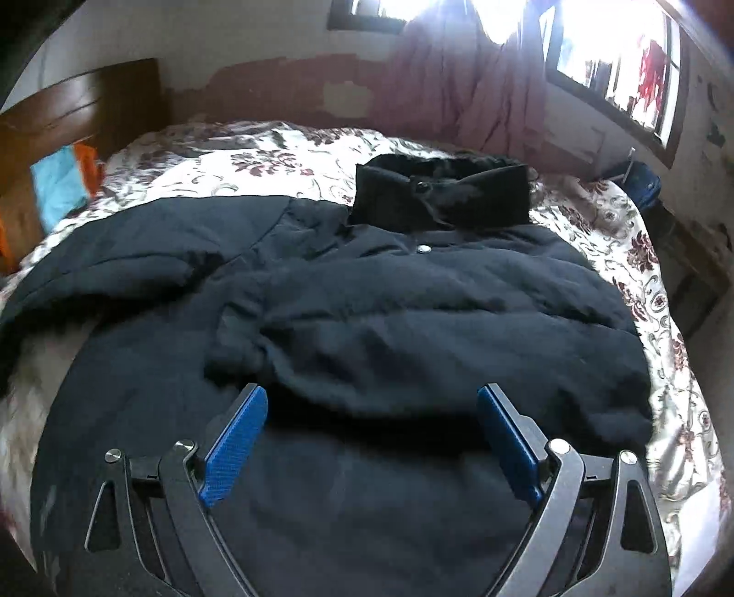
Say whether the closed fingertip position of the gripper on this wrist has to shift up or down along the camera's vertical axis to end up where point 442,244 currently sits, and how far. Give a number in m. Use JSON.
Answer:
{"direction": "up", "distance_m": 0.110}

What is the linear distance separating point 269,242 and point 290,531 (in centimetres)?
30.0

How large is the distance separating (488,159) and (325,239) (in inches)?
10.20

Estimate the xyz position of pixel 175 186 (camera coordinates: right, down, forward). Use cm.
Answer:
(-33.6, -21.6, 37.3)

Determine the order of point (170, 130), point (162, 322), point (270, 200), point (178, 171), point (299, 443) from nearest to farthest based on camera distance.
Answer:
point (299, 443) < point (162, 322) < point (270, 200) < point (178, 171) < point (170, 130)

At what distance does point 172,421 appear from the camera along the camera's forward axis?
5.81 inches

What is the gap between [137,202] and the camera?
315mm

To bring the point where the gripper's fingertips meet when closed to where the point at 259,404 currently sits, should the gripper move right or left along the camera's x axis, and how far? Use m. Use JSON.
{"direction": "left", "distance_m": 0.046}

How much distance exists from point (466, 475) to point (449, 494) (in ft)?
0.051

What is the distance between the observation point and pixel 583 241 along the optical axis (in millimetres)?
631

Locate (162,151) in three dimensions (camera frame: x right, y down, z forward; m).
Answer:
(-0.825, -0.636, 0.771)

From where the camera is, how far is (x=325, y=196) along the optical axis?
0.462m

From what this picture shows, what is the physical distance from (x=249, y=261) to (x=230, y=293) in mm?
63

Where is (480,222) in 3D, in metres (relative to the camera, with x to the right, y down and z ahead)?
(0.140, -0.108, 0.321)

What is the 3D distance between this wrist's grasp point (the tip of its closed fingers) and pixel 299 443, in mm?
65

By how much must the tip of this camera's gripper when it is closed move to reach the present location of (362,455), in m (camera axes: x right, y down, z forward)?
(-0.004, 0.047, 0.018)

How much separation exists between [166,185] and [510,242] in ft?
1.811

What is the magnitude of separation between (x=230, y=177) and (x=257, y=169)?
5.9cm

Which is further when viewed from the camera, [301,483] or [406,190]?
[406,190]

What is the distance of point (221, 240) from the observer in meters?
0.283

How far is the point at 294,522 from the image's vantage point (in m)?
0.111

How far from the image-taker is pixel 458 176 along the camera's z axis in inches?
14.05

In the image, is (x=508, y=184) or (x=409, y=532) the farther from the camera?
(x=508, y=184)

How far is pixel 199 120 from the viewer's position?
0.968 m

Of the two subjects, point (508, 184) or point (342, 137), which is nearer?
point (508, 184)

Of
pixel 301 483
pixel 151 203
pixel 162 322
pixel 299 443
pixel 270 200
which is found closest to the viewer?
pixel 301 483

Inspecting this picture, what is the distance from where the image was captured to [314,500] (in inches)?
4.83
